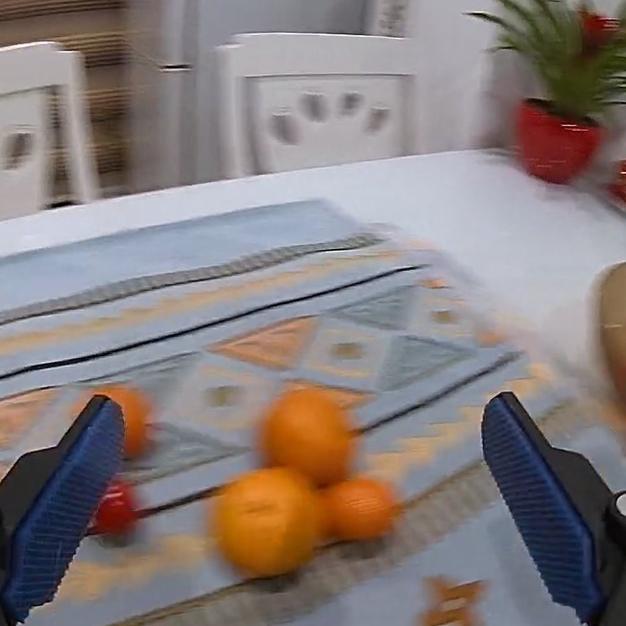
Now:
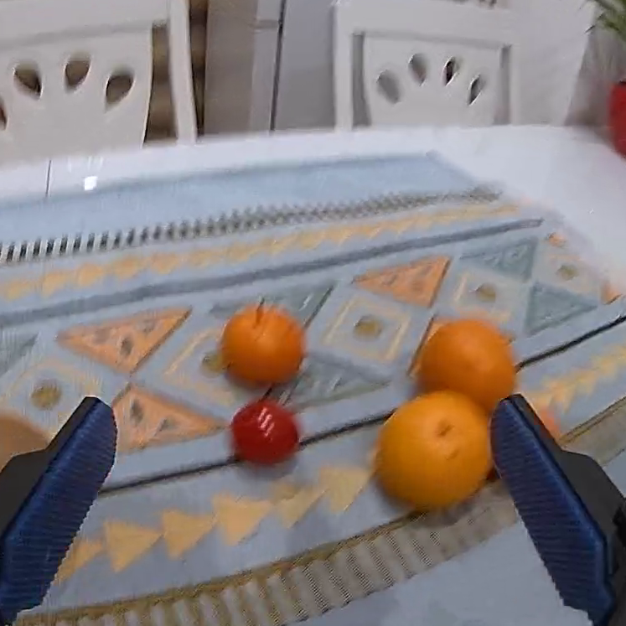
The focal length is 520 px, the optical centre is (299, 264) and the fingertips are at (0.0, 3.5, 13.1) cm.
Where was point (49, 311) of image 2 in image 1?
out of view
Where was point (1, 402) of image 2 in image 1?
out of view
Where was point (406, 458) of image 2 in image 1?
[233, 532]
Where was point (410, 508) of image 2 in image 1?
[247, 574]
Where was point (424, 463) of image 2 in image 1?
[246, 537]
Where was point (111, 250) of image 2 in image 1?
out of view
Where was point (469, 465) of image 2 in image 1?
[292, 538]
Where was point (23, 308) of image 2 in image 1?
out of view
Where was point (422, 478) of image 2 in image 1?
[243, 550]
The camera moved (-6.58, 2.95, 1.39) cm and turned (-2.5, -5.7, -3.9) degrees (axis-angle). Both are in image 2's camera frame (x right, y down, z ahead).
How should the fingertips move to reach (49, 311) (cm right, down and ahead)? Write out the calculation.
In image 1: out of view, so can't triangulate
Estimated depth ~ 30.6 cm
Right of the camera ~ -16.0 cm
Down from the camera ~ 3.0 cm
Offset = (right, down, depth) - fingertips = (-16.0, 3.0, 30.6) - (0.0, 3.5, 13.1) = (-16.0, -0.5, 17.5) cm
Between the fingers? no
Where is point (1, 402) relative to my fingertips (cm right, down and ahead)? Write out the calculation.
In image 1: out of view, so can't triangulate
Estimated depth ~ 24.8 cm
Right of the camera ~ -16.6 cm
Down from the camera ~ 7.7 cm
Offset = (right, down, depth) - fingertips = (-16.6, 7.7, 24.8) - (0.0, 3.5, 13.1) = (-16.6, 4.2, 11.7) cm
Between the fingers? no
